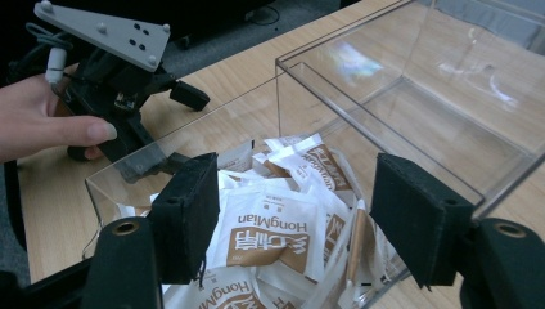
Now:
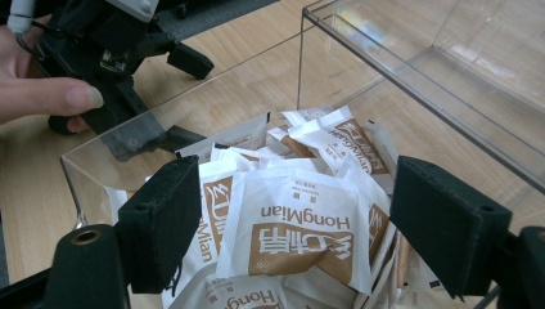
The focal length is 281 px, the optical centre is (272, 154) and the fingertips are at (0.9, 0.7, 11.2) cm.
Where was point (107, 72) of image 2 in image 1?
[120, 110]
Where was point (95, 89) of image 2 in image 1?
[111, 125]
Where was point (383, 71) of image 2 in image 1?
[339, 112]
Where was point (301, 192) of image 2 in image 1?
[270, 204]
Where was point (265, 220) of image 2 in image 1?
[241, 225]
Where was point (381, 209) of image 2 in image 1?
[338, 217]
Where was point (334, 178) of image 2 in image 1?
[299, 193]
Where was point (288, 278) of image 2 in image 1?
[260, 272]
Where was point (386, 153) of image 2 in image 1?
[347, 173]
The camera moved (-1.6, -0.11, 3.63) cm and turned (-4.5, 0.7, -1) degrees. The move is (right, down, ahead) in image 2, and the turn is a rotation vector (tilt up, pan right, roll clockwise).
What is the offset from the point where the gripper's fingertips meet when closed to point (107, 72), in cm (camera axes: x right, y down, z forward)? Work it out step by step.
Match in image 1: (120, 110)
Lens distortion: small
Without the rotation = (120, 110) rotated by (4.5, -0.7, 1) degrees = (114, 84)
Parallax in y = 84 - 72 = 12 px
Pixels from centre = 84 - 154 = -70 px
Depth = (focal length * move down - pixels from centre * move ahead) / parallax = (281 * (-0.11) - (-70) * 3.63) / 12 = (-30.91 - (-254.1)) / 12 = 223.19 / 12 = 18.6 cm
Right of the camera = (x - centre x) * depth / focal length = (107 - 272) * 18.6 / 281 = -10.9 cm
Down from the camera = (y - centre y) * depth / focal length = (72 - 154) * 18.6 / 281 = -5.4 cm
Offset = (right, down, depth) - fingertips = (-10.9, -5.4, 18.6) - (0.9, 0.7, 11.2) = (-11.8, -6.1, 7.4) cm
Would closing now pinch that exact spot? no
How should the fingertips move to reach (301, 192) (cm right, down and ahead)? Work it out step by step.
Match in image 1: (270, 204)
Lens distortion: small
Without the rotation = (270, 204) rotated by (4.5, -0.7, 1) degrees = (266, 181)
Parallax in x = 266 - 301 = -35 px
Pixels from centre = 266 - 272 = -6 px
Depth = (focal length * move right - pixels from centre * move ahead) / parallax = (281 * (-1.6) - (-6) * 3.63) / (-35) = (-449.6 - (-21.78)) / (-35) = -427.82 / (-35) = 12.2 cm
Right of the camera = (x - centre x) * depth / focal length = (301 - 272) * 12.2 / 281 = 1.3 cm
Down from the camera = (y - centre y) * depth / focal length = (192 - 154) * 12.2 / 281 = 1.6 cm
Offset = (right, down, depth) - fingertips = (1.3, 1.6, 12.2) - (0.9, 0.7, 11.2) = (0.4, 0.9, 1.0) cm
Would closing now pinch that exact spot? maybe
